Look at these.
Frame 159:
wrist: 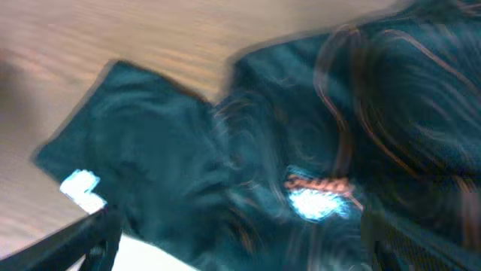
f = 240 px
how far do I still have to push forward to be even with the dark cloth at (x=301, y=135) Around 7.0 inches.
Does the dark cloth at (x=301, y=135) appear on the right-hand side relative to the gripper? Yes.
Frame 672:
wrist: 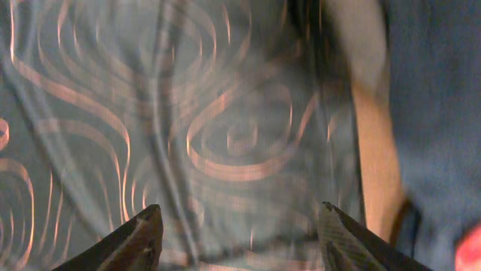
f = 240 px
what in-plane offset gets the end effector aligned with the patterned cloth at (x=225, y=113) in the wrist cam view Left by 0.4 inches, up by 0.3 inches.
